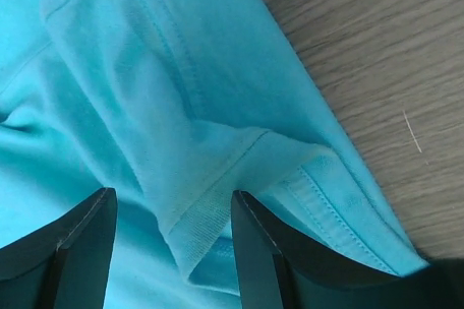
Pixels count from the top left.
> Which way, and how far, should the hand shift sideways to be centered on the blue cloth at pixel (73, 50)?
The left/right gap between the gripper fingers and the blue cloth measures 0.042 m left.
> By how much should the gripper move forward to bring its tips level with the blue cloth?
The remaining forward travel before the fingers are even with the blue cloth is 0.059 m.
